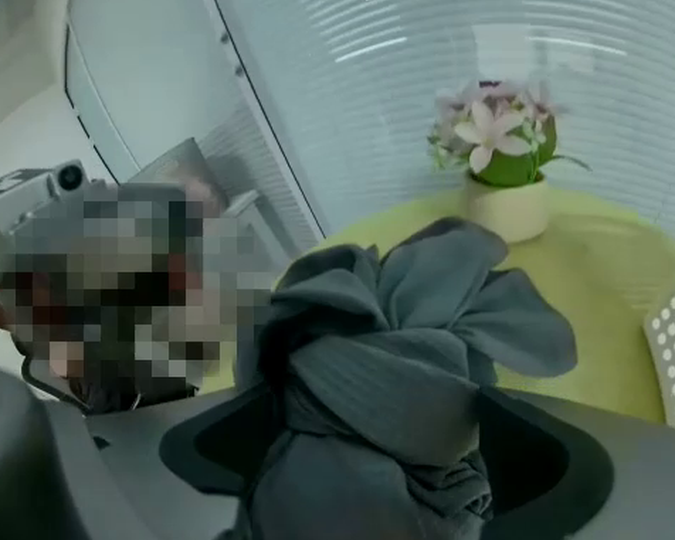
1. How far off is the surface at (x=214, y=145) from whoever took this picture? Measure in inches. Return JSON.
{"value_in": 25.0}
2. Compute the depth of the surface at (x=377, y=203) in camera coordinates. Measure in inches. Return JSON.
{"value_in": 22.0}
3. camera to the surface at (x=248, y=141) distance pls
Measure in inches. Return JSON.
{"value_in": 22.4}
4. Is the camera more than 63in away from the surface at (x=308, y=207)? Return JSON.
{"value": false}
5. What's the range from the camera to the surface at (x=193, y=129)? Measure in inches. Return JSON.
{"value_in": 24.3}
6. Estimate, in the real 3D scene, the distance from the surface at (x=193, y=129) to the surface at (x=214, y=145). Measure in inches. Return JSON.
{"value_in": 4.4}
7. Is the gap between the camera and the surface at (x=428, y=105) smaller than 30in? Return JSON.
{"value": true}
